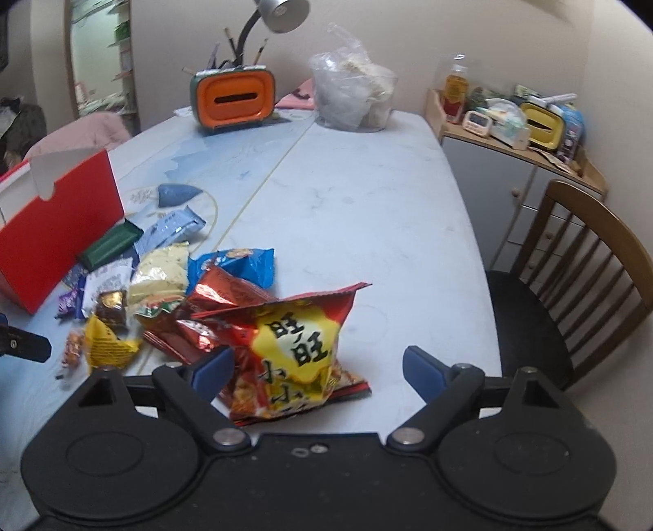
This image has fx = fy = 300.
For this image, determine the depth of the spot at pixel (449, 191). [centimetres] 45.9
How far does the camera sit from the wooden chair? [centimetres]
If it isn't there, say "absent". 62.5
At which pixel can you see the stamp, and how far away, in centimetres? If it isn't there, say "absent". absent
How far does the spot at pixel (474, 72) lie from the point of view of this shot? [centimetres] 75.9
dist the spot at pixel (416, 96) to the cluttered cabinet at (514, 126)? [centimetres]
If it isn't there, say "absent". 38.5
